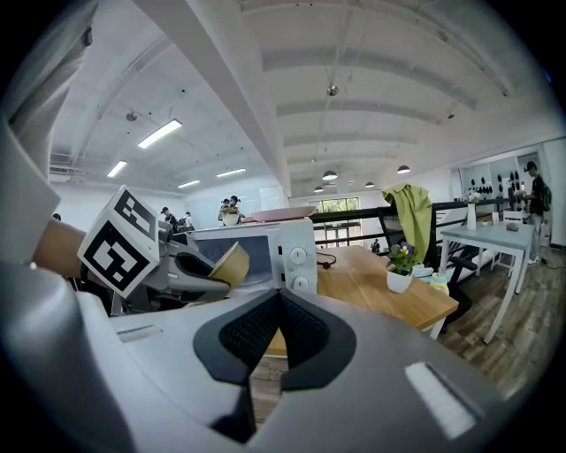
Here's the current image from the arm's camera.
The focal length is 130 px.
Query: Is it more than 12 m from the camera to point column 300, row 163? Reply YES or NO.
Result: NO.
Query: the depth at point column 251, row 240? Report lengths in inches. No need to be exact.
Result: It's roughly 25 in from the lens.
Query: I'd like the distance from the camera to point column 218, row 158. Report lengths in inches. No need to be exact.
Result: Roughly 168 in.
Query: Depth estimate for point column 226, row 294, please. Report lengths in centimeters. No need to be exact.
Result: 18 cm from the camera.
